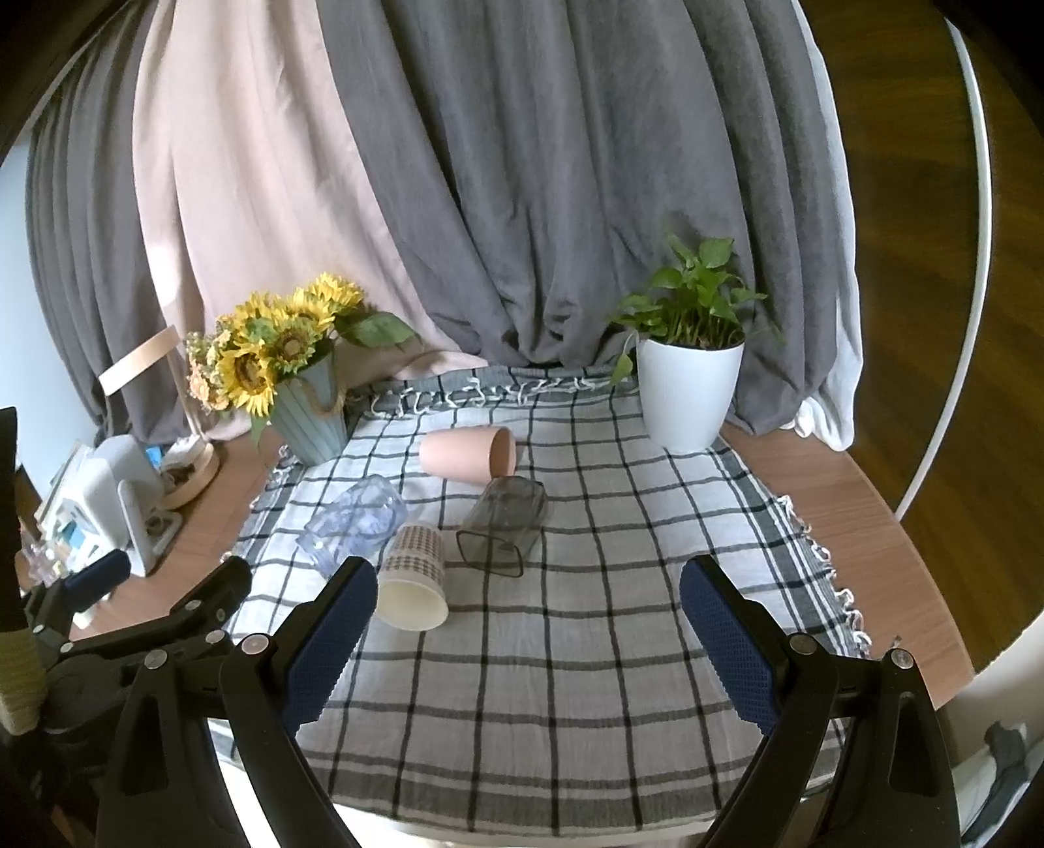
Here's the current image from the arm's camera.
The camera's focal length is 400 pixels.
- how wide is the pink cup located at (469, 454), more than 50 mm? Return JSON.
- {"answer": true}
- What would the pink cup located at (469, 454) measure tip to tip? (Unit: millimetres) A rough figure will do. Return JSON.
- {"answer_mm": 120}
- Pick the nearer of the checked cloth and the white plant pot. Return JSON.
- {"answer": "checked cloth"}
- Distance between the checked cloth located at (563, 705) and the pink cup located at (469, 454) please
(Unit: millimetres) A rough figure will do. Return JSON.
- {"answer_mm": 293}
